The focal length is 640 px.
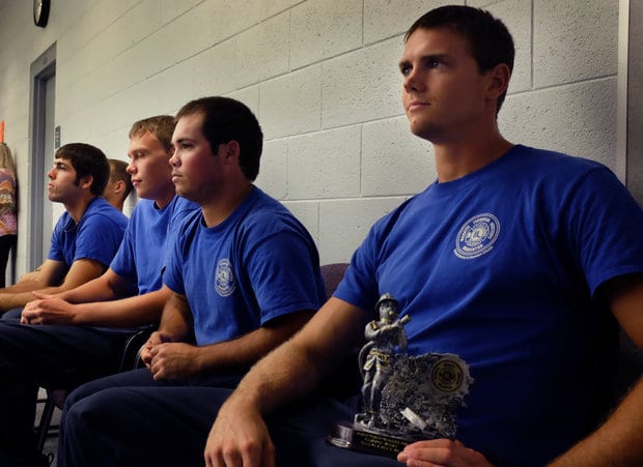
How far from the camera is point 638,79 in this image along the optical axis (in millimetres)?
1240

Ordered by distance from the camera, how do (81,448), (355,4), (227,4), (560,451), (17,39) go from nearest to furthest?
(560,451) < (81,448) < (355,4) < (227,4) < (17,39)

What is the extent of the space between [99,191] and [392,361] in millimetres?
2434

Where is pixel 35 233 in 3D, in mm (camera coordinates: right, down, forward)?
(-2604, 0, 5801)

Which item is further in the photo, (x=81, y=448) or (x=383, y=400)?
(x=81, y=448)

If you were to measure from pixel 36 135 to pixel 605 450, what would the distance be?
6.02 m

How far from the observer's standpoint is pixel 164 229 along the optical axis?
7.94ft

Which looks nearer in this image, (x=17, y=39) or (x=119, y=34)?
(x=119, y=34)

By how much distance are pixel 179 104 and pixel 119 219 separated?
0.64 m

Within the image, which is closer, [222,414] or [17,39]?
[222,414]

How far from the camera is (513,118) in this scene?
153 cm

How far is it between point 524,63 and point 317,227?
3.07 feet

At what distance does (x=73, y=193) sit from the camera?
304 cm

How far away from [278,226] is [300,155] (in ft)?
2.35

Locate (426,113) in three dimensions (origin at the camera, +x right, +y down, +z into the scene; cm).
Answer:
(21, -24, 125)

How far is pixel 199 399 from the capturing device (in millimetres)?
1272

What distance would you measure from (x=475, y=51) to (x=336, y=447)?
2.61 feet

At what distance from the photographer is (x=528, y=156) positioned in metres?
1.15

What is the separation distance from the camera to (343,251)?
2080 millimetres

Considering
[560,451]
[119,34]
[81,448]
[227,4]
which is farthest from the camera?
[119,34]

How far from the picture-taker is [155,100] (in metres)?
3.38

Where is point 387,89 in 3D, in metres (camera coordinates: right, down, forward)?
(0.20, -0.43, 1.91)

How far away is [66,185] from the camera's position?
3.04 metres
